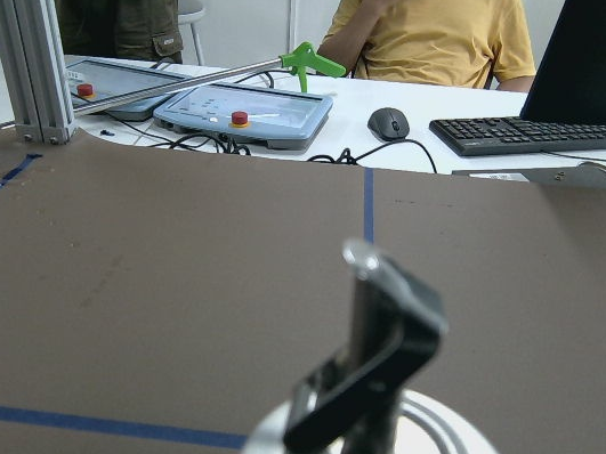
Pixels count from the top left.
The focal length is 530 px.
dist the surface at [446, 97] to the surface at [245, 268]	89.5 centimetres.
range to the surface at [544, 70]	68.0 centimetres.
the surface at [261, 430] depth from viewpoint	21.9 centimetres.
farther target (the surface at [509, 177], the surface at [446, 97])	The surface at [446, 97].
